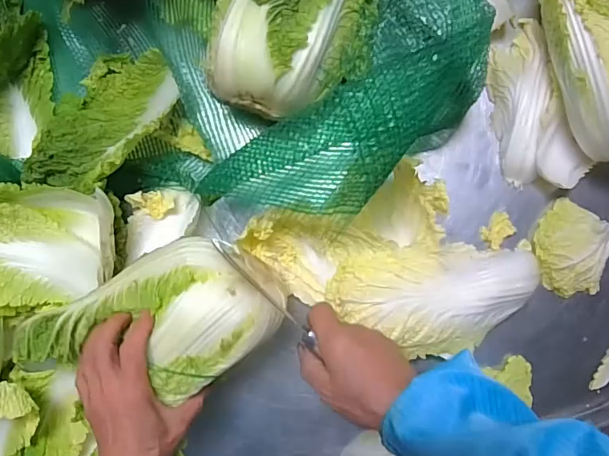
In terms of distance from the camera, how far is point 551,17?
40.4 cm

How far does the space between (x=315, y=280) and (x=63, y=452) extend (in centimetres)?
35.9

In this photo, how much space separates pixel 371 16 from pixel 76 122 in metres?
0.331

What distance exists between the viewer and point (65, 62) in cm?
51.3

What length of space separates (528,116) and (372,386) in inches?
12.27

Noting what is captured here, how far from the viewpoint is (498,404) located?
0.352 m

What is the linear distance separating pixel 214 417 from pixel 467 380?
1.006 feet

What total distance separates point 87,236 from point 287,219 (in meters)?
0.227

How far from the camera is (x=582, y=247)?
434 millimetres

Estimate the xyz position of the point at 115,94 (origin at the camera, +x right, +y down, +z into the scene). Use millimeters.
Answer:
(-207, -152, 507)

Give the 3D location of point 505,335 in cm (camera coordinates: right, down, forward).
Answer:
(21.3, 11.0, 47.7)

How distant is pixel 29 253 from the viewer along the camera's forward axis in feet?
1.604

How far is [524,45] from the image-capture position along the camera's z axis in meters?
0.466

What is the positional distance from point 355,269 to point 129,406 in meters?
0.234

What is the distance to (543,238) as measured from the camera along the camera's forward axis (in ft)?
1.505

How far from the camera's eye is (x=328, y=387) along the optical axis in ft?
1.186

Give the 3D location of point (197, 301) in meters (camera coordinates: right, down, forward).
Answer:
(-0.084, 0.058, 0.379)

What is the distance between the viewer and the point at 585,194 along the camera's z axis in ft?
1.561
